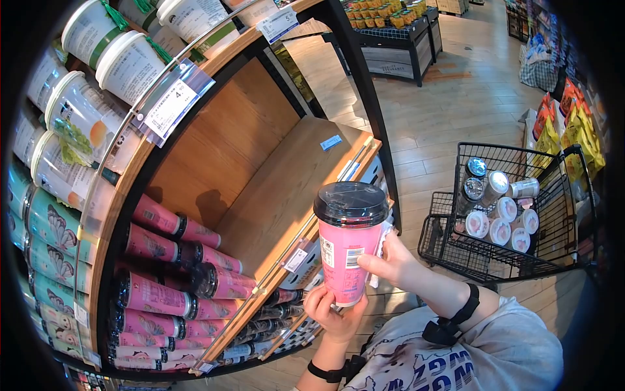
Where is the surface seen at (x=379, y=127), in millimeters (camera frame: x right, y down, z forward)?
(182, -199, 515)

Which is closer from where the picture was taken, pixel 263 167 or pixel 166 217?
pixel 166 217

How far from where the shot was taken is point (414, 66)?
6.348ft

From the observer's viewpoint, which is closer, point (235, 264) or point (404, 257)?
point (404, 257)

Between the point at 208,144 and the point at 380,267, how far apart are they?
0.593 m

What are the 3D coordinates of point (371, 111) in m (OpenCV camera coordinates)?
(0.148, -0.225, 0.468)

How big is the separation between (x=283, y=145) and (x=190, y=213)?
0.427m

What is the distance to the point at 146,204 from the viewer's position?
42.1 cm

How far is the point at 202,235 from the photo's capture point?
57.7 centimetres

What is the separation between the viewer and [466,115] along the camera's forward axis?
1.701 metres

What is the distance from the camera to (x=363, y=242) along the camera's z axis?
224 millimetres

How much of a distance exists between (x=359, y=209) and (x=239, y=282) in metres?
0.378

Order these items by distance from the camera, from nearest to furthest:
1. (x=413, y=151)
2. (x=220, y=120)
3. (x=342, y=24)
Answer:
1. (x=342, y=24)
2. (x=220, y=120)
3. (x=413, y=151)

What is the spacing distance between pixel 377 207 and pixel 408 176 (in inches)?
65.63

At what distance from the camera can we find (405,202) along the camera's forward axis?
1567 millimetres

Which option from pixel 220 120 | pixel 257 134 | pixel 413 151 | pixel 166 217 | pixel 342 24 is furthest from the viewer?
pixel 413 151

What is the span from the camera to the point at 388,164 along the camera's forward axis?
2.240 ft

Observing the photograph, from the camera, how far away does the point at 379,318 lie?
1.219 m

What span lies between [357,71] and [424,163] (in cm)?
160.7

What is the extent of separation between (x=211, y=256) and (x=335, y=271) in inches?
14.43

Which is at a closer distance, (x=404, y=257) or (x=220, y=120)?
(x=404, y=257)

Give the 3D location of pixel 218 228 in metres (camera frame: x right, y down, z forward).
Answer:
(-0.363, 0.112, 0.696)

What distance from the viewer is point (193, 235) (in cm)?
54.3
